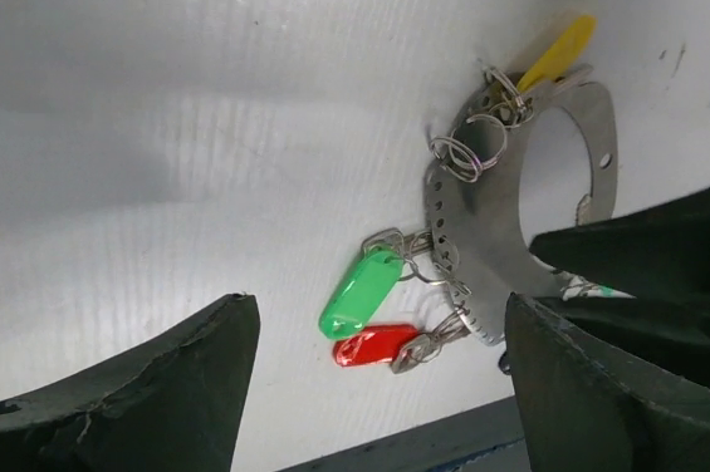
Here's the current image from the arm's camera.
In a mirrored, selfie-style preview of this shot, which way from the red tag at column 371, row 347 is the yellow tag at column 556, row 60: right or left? left
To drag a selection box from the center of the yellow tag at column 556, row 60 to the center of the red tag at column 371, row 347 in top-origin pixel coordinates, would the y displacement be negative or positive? positive
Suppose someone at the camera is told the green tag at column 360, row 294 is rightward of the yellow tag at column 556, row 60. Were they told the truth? no
